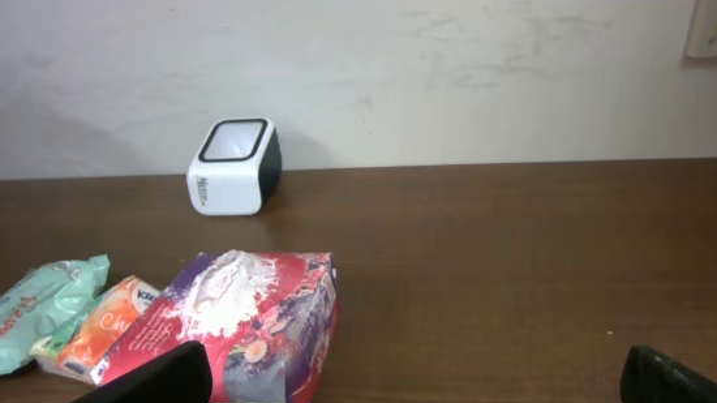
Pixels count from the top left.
Q: How much approach distance remains between the fingertips and the teal pack at pixel x=59, y=286? Reply in plain English.
A: 215 mm along the approach axis.
Q: How far does the orange pack at pixel x=125, y=301 lie from the point of view of this shot? Reply in plain English.
A: I'd say 309 mm.
Q: Checking alignment with the orange pack at pixel x=125, y=301: does the arm go left or right? Reply in plain English.
A: Looks like left.
Q: need to line the fingers up with the teal pack at pixel x=59, y=286, which way, left or right? Reply in plain English.
A: I'd say left.
